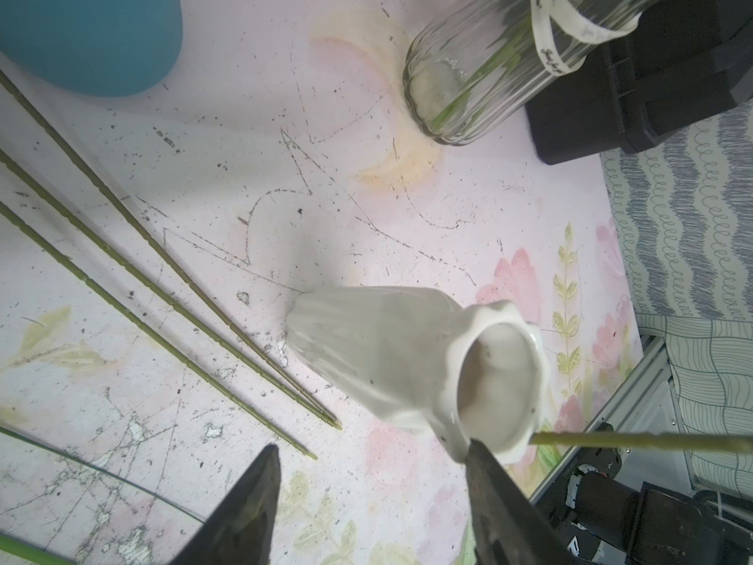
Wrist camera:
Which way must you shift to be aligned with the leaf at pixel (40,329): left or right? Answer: Should be left.
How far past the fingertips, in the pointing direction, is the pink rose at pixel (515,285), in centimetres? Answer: The pink rose at pixel (515,285): 27.1 cm.
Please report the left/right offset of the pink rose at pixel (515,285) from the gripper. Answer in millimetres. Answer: 167 mm to the right, roughly.
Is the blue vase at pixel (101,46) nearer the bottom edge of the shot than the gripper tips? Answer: No.
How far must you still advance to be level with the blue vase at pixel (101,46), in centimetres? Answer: About 12.7 cm.
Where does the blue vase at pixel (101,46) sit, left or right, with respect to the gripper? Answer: The answer is left.
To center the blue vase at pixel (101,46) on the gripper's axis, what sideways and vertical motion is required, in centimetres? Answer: Move 13.4 cm to the left and 11.2 cm up.
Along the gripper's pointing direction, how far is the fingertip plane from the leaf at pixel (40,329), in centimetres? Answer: 8.9 cm more.
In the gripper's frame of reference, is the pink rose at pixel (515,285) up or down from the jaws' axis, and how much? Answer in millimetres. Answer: The TCP, moving up or down in gripper coordinates to center on the pink rose at pixel (515,285), needs to go 89 mm down.
